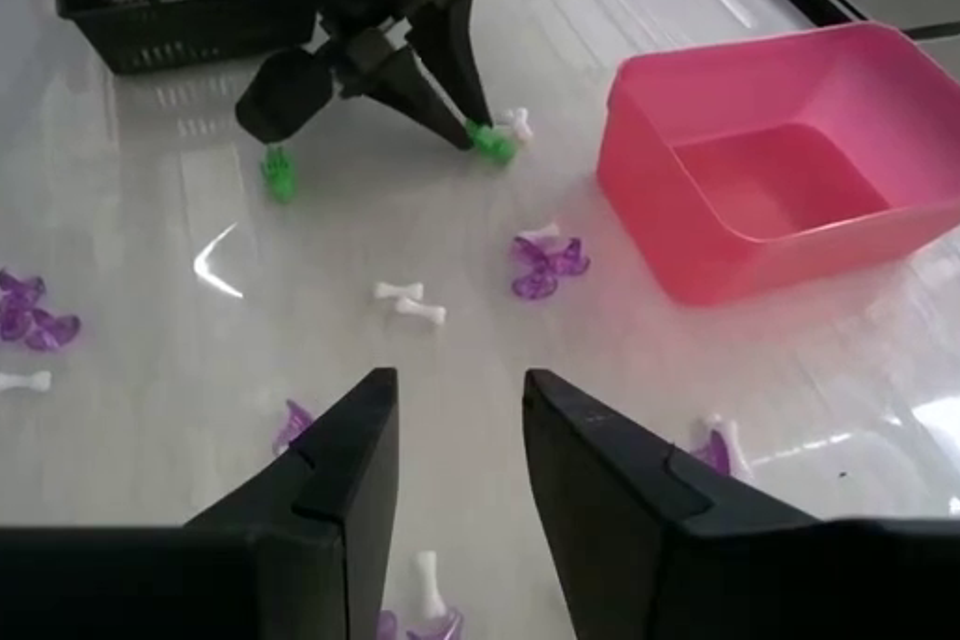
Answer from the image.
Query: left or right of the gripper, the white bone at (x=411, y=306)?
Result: left
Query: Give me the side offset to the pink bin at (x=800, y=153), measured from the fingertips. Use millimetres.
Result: right 229 mm
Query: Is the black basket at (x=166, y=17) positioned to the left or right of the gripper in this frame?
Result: left
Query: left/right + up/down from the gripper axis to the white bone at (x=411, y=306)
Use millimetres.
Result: left 15 mm, then down 54 mm
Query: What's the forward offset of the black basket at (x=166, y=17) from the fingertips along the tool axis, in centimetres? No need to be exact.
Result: 29 cm
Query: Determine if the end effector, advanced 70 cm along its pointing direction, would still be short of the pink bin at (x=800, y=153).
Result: no
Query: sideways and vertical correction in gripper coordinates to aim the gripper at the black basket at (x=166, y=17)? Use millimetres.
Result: left 159 mm, then up 86 mm
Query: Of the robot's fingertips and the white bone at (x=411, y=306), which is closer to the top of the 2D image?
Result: the white bone at (x=411, y=306)
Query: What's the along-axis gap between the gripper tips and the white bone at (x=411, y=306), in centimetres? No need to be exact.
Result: 19 cm
